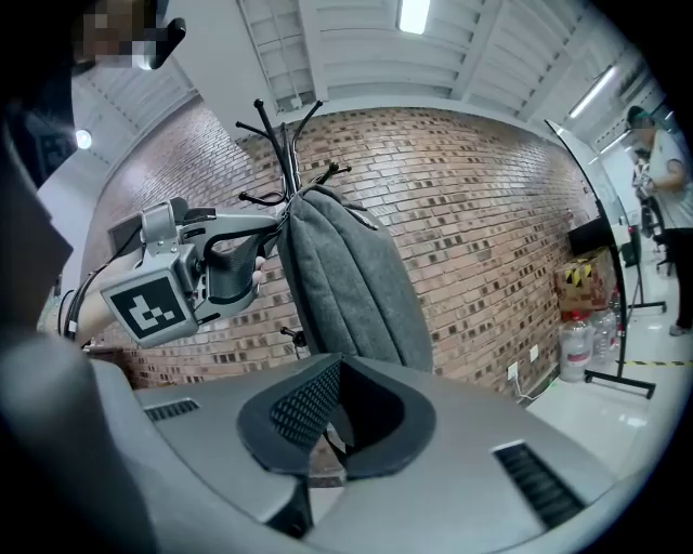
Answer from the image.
The scene depth at the bag near 348,281 is 18 cm.
Comparing the spot at pixel 367,183 and the spot at pixel 302,298, the more distant object is the spot at pixel 367,183.
As for the spot at pixel 422,147 and the spot at pixel 467,350, the farther away is the spot at pixel 422,147.
The camera sees the spot at pixel 207,342 at a depth of 70 cm.
The scene depth at the spot at pixel 463,297 is 71 cm.
The z-distance from the camera to the spot at pixel 264,167 is 87 cm.
